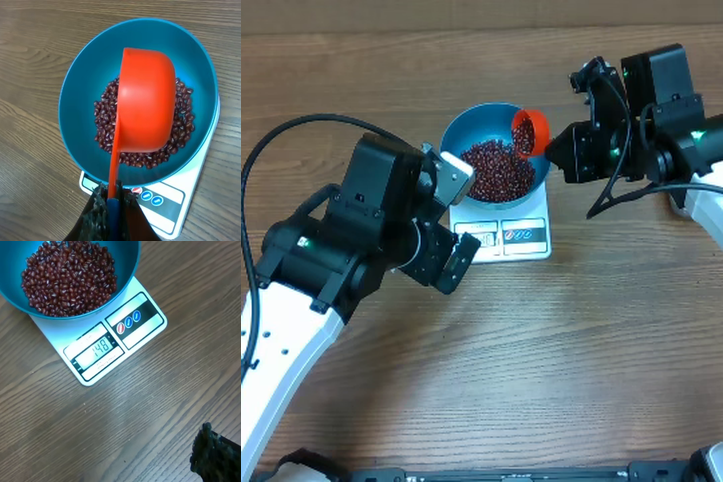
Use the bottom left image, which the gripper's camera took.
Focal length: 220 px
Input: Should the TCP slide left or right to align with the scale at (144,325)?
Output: right
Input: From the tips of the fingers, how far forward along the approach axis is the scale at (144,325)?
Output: 0.228m
